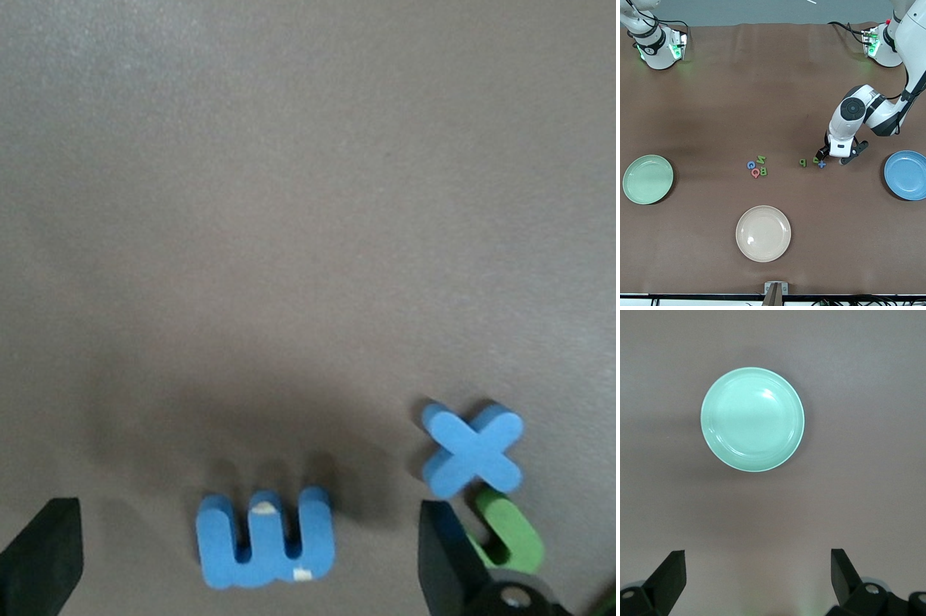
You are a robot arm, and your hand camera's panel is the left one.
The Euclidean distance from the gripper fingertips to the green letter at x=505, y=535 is 7cm.
